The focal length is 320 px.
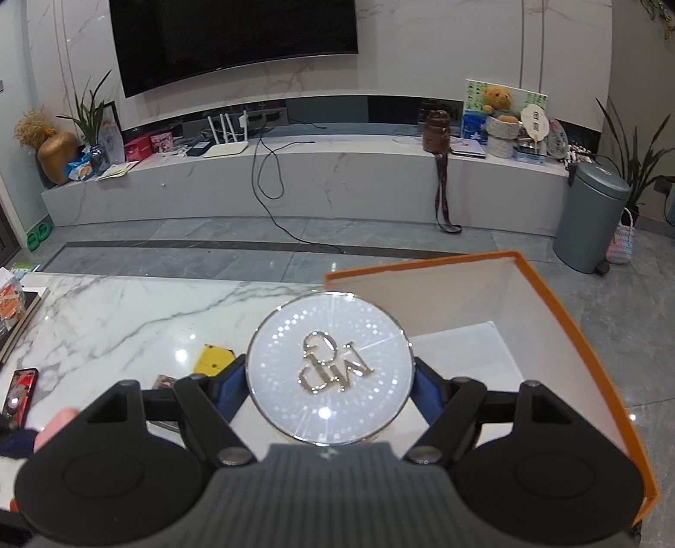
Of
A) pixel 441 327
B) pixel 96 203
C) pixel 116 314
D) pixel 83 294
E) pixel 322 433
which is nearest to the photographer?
pixel 322 433

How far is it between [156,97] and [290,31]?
86.0 centimetres

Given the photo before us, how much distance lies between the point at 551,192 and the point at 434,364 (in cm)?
119.0

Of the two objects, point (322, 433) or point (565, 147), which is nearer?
point (322, 433)

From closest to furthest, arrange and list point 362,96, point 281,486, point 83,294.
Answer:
point 281,486 → point 83,294 → point 362,96

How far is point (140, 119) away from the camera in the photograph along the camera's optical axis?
1466 mm

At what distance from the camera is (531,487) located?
0.04 m

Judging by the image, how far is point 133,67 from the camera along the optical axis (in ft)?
3.74

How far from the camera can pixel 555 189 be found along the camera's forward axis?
1101mm

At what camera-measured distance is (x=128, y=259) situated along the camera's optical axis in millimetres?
1308

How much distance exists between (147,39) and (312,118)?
38.04 inches

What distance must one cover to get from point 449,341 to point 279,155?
1.11 metres

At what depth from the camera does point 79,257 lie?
138.8cm

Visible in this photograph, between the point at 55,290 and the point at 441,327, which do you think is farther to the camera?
the point at 55,290

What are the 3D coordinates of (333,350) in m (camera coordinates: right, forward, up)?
(-0.001, 0.123, -0.029)

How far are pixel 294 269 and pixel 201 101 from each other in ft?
3.43

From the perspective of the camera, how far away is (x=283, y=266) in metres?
1.17

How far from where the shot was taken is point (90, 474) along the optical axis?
38mm

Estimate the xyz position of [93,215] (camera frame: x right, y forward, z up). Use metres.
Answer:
(-1.561, 1.629, 0.393)

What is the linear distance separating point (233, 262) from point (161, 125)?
1066 mm

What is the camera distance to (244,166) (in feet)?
4.27

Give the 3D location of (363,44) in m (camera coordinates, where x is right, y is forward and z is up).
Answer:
(0.112, 1.111, 0.967)
